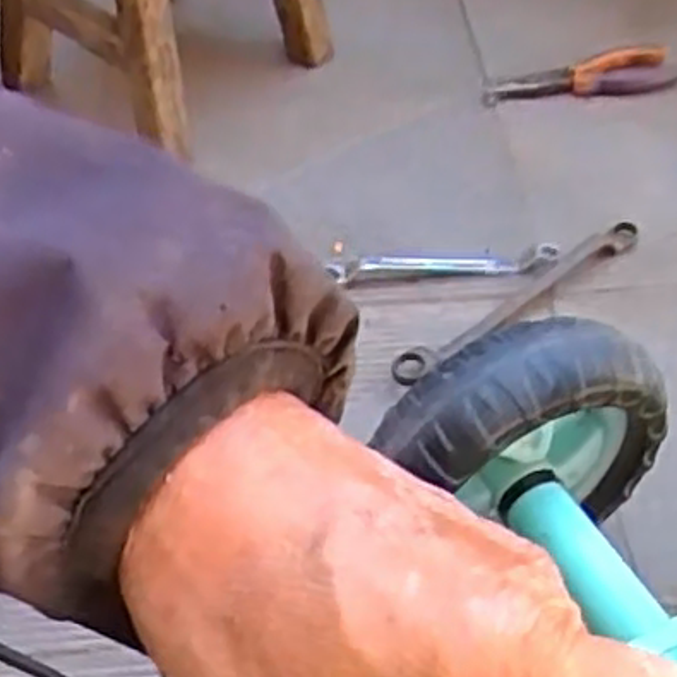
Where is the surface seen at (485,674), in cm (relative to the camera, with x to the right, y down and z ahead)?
(2.6, 5.9, 18.5)

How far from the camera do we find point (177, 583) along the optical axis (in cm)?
19.9

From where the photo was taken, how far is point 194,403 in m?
0.20

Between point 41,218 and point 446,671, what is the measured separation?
0.11 m

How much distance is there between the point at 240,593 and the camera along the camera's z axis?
0.638 ft

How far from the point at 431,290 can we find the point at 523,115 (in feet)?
0.79

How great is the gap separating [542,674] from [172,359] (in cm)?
8.8

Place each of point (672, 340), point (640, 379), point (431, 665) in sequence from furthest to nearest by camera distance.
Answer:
point (672, 340), point (640, 379), point (431, 665)

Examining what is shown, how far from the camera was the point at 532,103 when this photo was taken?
1.04 meters

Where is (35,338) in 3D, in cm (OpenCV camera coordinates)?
(-5.5, 0.0, 19.8)

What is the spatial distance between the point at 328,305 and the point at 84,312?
0.06 m

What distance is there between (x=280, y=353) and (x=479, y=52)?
0.90 meters

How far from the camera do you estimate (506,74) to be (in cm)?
105.5

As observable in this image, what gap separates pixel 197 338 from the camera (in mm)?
202

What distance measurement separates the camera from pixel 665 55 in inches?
40.29

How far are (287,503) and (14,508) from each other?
50 mm

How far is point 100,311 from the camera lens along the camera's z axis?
0.20m

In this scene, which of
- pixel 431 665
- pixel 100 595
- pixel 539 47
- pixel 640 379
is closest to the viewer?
pixel 431 665

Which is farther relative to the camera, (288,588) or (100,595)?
(100,595)

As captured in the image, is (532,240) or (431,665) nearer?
(431,665)

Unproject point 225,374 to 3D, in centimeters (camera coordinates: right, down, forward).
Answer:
(-2.2, 0.7, 20.8)

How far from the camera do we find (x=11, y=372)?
199mm

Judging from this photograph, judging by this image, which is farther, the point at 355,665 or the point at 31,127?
the point at 31,127
